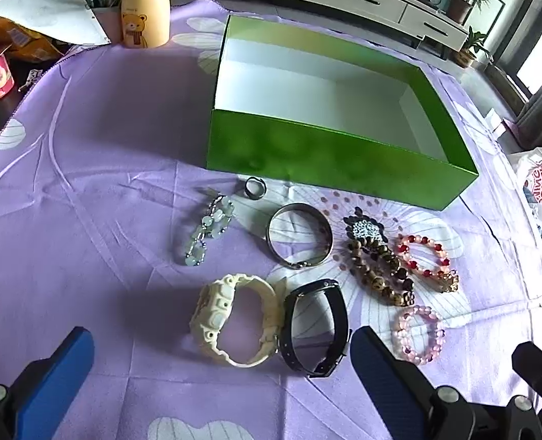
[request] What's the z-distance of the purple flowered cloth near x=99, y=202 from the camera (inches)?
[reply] About 9.3 inches.
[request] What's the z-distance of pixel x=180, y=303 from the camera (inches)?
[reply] About 8.5 inches.
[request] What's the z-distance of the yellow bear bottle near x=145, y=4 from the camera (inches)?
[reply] About 12.5 inches.
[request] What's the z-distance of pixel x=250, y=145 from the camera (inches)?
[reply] About 10.0 inches.
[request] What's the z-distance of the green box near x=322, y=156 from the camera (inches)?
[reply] About 10.5 inches.
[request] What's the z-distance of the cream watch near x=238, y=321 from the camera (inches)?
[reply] About 8.7 inches.
